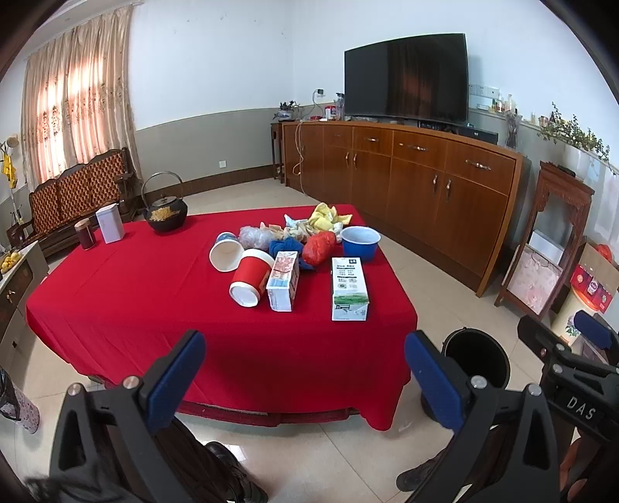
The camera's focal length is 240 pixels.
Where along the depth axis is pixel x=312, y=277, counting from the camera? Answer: Pixel x=312, y=277 is at a depth of 44.7 cm.
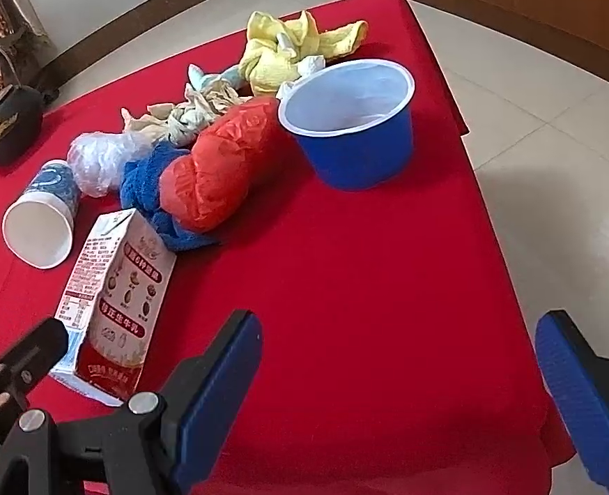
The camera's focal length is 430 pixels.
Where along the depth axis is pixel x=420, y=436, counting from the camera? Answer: Pixel x=420, y=436 is at a depth of 16.5 cm.
